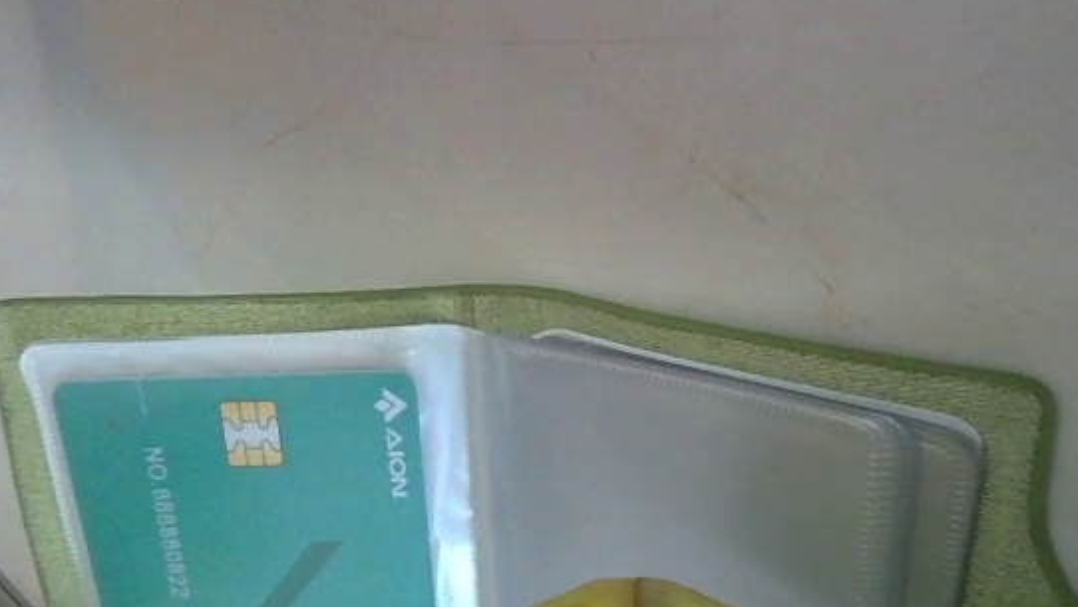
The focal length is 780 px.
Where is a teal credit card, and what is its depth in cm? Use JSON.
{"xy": [251, 508], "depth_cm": 12.4}
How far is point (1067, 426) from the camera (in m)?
0.084
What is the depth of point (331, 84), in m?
0.148
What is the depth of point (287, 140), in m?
0.161
